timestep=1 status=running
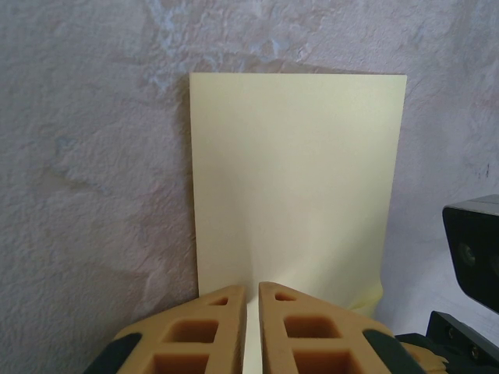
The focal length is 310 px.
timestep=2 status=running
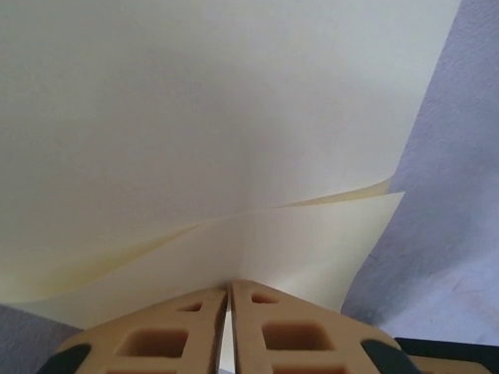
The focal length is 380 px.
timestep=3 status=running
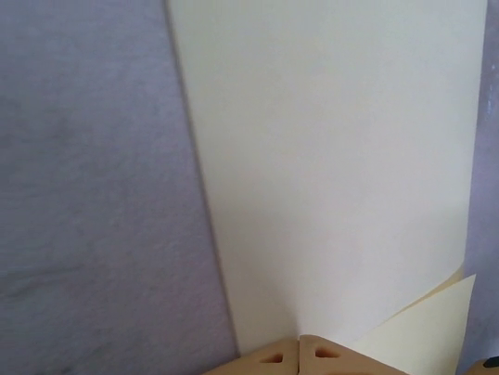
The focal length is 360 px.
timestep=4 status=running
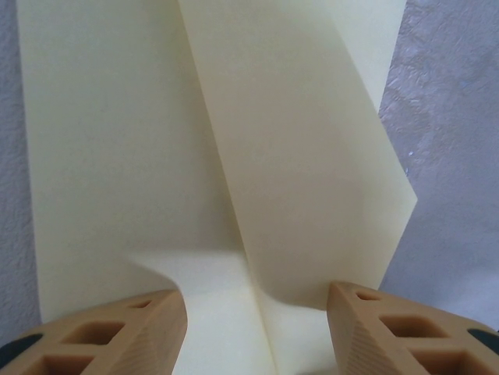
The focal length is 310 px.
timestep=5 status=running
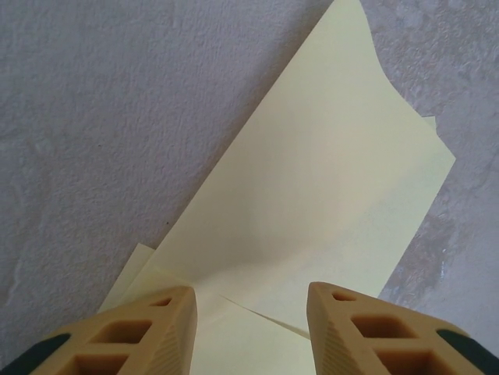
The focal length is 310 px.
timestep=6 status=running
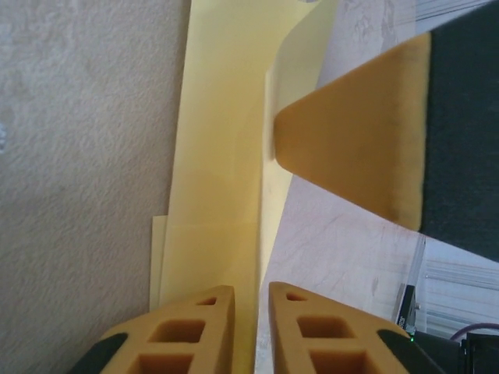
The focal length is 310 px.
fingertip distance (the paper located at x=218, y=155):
4.5 cm
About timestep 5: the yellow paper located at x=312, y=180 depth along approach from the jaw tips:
3.1 cm
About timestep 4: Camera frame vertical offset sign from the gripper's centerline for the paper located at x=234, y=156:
up
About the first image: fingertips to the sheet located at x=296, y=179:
3.9 cm
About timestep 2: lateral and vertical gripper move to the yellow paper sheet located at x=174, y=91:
left 0.8 cm, then up 5.5 cm
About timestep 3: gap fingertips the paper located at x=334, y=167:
4.8 cm
